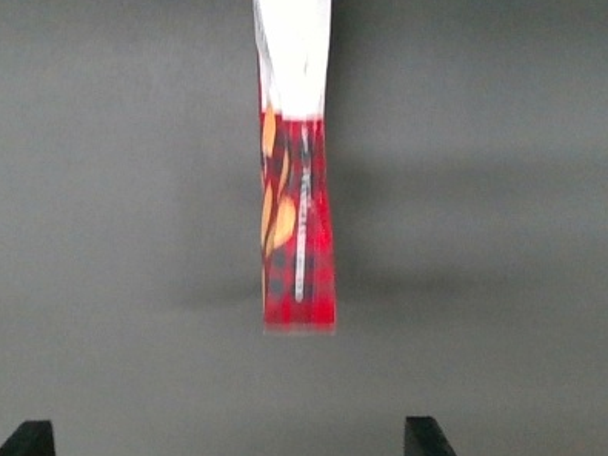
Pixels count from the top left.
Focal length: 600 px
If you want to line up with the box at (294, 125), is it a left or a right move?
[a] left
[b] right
[b]
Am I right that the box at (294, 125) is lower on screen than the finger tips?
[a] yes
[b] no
[b]
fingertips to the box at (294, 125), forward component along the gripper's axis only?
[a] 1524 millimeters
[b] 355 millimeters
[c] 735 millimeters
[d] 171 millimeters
[d]
